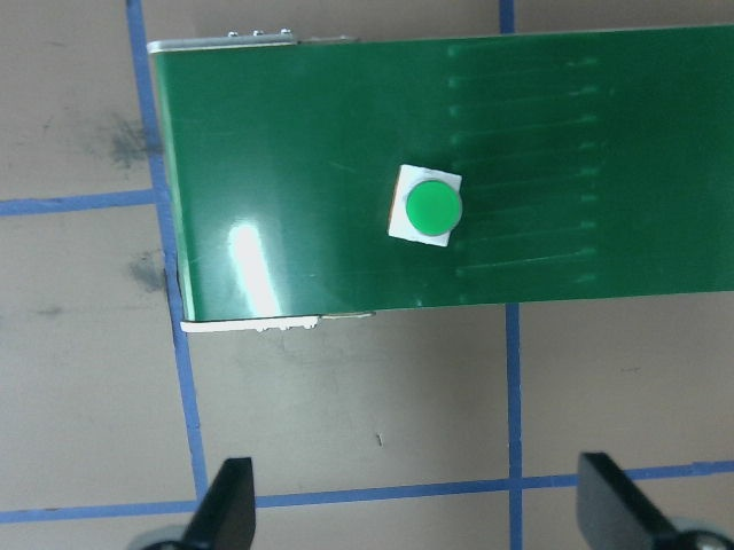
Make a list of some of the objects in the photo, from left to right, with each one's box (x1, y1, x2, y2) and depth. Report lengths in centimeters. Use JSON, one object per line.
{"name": "green rectangular panel", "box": [153, 26, 734, 321], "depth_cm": 30.4}
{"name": "white square block", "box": [388, 165, 462, 246], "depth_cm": 30.4}
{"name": "green round button", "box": [406, 180, 462, 236], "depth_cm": 28.8}

